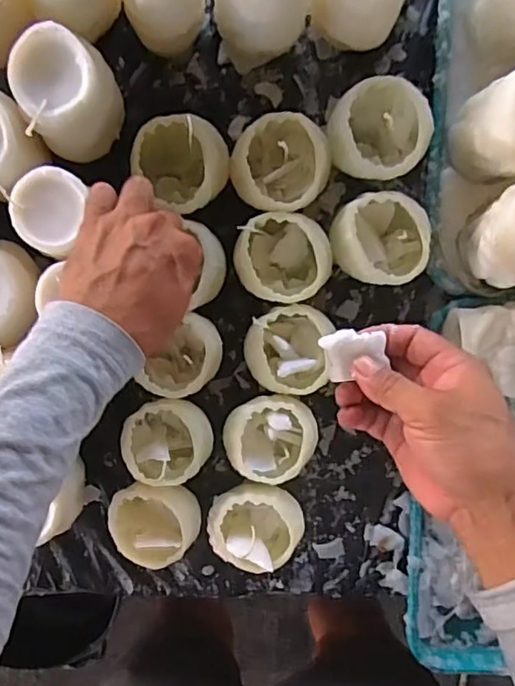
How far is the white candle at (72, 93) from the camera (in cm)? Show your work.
Opposite edges: (35, 24), (96, 160)
Actual span ≈ 11.3 cm
Span in the image = √((96 - 35)² + (160 - 24)²) = 149 px
Focal length ≈ 560 px
Distance = focal length × actual span / span in the image = 560 × 11.3 / 149 = 42.5 cm
